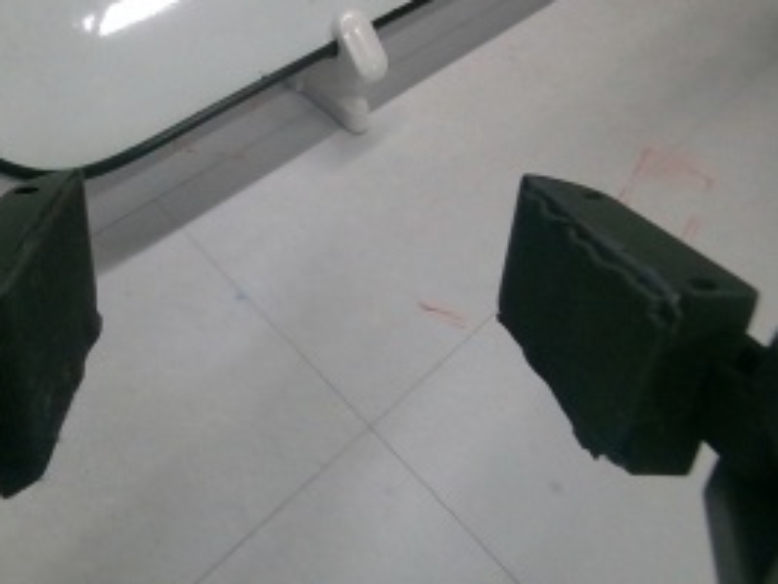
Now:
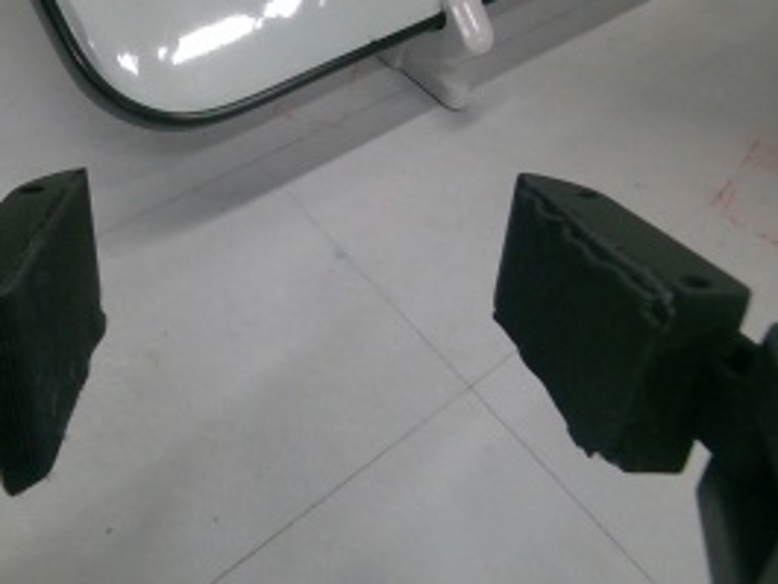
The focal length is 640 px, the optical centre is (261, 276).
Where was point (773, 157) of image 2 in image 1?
[664, 164]
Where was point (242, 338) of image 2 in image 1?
[142, 394]
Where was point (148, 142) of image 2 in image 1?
hidden
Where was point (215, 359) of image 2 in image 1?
[115, 419]
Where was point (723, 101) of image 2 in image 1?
[618, 108]
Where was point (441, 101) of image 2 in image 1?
[344, 124]
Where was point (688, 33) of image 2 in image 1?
[585, 39]
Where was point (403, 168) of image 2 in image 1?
[305, 199]
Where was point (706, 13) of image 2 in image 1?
[602, 16]
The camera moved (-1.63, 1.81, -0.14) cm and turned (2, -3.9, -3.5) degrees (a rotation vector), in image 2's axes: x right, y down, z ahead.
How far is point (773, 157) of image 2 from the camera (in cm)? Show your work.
Match in image 1: (664, 164)
Lens distortion: small
With the camera's turn undone = (664, 164) rotated by (-2, 3.9, 3.5) degrees = (731, 209)
Parallax in y = 209 − 157 = 52 px
Pixels from centre = 209 − 276 = -67 px
Depth = (focal length × move down − pixels from centre × move ahead) ÷ parallax = (640 × 1.81 − (-67) × (-0.14)) ÷ 52 = (1158.4 − 9.38) ÷ 52 = 1149.02 ÷ 52 = 22.1 cm
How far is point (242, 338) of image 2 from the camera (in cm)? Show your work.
Match in image 1: (142, 394)
Lens distortion: small
With the camera's turn undone = (142, 394) rotated by (-2, 3.9, 3.5) degrees = (178, 410)
Parallax in y = 410 − 338 = 72 px
Pixels from centre = 410 − 276 = 134 px
Depth = (focal length × move down − pixels from centre × move ahead) ÷ parallax = (640 × 1.81 − 134 × (-0.14)) ÷ 72 = (1158.4 − (-18.76)) ÷ 72 = 1177.16 ÷ 72 = 16.3 cm
